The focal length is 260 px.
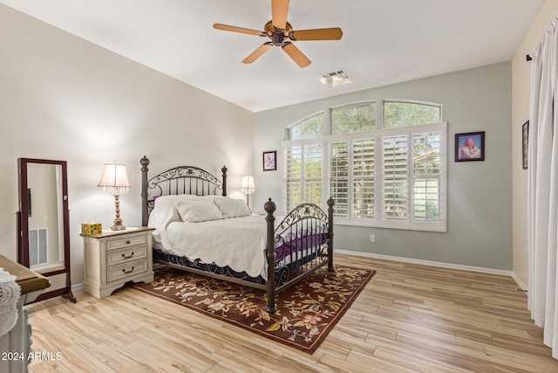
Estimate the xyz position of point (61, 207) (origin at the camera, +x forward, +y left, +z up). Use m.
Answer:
(2.91, 2.42, -0.23)

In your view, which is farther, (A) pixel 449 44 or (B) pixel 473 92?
(B) pixel 473 92

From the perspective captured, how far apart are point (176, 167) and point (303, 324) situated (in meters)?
3.15

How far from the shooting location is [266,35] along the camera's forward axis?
2.54 meters

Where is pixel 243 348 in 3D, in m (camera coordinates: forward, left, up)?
(2.03, 0.27, -1.25)

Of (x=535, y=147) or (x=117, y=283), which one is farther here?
(x=117, y=283)

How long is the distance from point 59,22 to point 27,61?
554mm

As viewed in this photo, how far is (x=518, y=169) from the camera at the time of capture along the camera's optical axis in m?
3.36

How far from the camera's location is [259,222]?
3.49 meters

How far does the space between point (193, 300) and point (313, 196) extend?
2997mm

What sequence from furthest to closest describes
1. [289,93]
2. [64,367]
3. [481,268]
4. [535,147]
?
[289,93], [481,268], [535,147], [64,367]

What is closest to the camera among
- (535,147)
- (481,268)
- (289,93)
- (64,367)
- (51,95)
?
(64,367)

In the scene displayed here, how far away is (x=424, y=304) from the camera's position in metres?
2.77

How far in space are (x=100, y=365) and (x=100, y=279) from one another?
4.30ft

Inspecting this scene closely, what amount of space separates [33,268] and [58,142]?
1.38 meters

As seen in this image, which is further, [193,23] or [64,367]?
[193,23]

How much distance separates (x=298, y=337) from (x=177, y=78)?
409 cm

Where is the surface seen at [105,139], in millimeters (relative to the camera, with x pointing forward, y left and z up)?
(3428, 2264, 616)

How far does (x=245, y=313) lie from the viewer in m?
2.57

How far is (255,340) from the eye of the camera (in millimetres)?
2143

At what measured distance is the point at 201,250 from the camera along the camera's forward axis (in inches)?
119

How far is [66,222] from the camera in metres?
2.91

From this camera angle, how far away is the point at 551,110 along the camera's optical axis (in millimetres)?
2084
